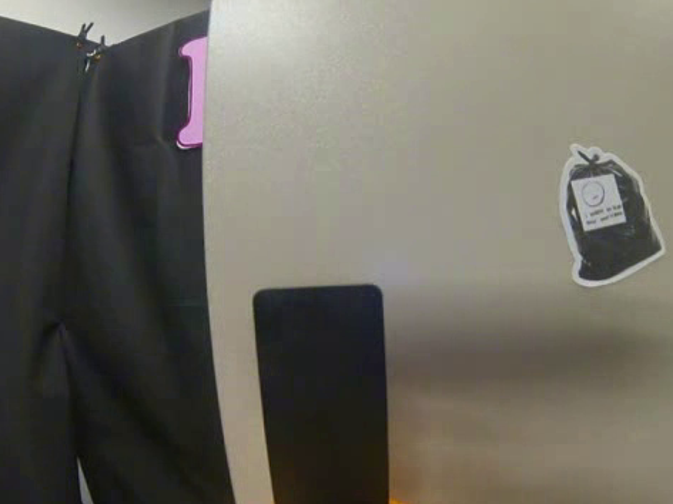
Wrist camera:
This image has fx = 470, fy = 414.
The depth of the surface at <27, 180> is 72 centimeters.
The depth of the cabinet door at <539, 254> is 15 centimeters.
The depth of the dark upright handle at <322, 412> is 12 centimeters.
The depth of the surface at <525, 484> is 15 centimeters.
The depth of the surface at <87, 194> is 73 centimeters.
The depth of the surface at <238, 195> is 18 centimeters.
